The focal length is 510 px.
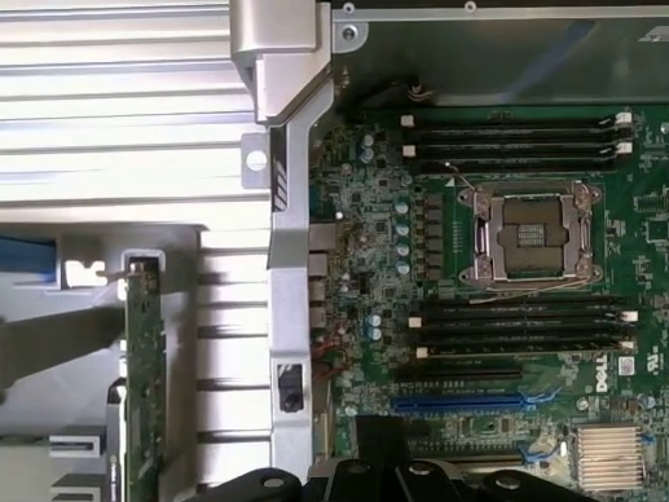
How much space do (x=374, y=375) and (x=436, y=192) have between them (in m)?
0.135

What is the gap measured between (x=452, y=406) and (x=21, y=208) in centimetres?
34.4

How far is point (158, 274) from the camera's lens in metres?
0.339

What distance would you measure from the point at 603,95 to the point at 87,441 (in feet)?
1.387

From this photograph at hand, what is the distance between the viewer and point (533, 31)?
0.760 ft

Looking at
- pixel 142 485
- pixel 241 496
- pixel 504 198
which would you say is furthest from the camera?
pixel 504 198

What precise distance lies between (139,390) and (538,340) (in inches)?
10.51

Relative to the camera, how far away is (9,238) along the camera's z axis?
296 millimetres

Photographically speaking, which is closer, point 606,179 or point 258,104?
point 258,104

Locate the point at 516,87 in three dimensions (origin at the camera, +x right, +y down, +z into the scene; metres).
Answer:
(0.117, -0.105, 0.329)

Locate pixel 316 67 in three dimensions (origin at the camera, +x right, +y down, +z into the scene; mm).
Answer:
(-7, -75, 213)

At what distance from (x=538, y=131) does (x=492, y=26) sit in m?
0.155

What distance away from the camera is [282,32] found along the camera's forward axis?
0.691ft

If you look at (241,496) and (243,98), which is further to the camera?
(243,98)

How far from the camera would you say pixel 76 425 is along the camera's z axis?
0.370 m

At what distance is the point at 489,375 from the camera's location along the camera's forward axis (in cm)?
34.9

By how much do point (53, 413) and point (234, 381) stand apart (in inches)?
5.30

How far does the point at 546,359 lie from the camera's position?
1.165ft

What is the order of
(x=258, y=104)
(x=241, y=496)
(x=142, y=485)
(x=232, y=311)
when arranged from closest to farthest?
1. (x=241, y=496)
2. (x=258, y=104)
3. (x=142, y=485)
4. (x=232, y=311)

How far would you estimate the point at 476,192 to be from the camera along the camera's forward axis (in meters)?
0.354

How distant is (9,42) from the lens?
1.266 feet

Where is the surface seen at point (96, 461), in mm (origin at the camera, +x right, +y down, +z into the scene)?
(-174, 154, 367)

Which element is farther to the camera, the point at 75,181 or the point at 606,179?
the point at 75,181
